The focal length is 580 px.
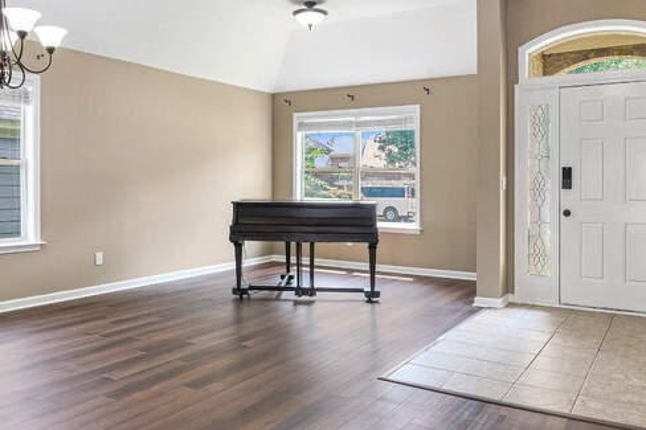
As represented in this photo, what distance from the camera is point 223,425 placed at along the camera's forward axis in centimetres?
272

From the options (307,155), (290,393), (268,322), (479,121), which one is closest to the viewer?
(290,393)

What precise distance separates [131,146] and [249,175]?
2.17 m

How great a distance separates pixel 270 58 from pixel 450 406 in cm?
589

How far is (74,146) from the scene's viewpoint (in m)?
5.70

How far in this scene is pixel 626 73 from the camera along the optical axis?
17.2 ft

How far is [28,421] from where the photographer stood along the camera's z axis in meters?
2.70

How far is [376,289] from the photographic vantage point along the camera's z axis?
6.34 meters

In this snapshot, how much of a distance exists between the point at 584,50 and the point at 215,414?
186 inches

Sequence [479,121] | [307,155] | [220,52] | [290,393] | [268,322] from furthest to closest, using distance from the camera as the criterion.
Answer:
[307,155]
[220,52]
[479,121]
[268,322]
[290,393]

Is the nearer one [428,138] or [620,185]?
[620,185]

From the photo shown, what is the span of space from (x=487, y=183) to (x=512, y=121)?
0.67 meters

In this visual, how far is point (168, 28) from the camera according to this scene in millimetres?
6169

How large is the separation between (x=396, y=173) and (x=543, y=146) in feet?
8.07

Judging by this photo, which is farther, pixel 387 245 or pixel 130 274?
pixel 387 245

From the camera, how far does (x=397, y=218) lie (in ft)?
25.8

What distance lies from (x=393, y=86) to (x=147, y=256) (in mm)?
3833

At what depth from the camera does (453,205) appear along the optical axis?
738 cm

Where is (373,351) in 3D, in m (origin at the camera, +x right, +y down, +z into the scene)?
(0.35, 0.94, 4.00)

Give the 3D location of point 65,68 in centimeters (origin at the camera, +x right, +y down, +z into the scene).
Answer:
(-253, -145, 555)

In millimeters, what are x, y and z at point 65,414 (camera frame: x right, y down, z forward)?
(-1280, 994, 2795)

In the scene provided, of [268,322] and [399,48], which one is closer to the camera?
[268,322]

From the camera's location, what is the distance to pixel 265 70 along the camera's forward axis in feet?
26.2
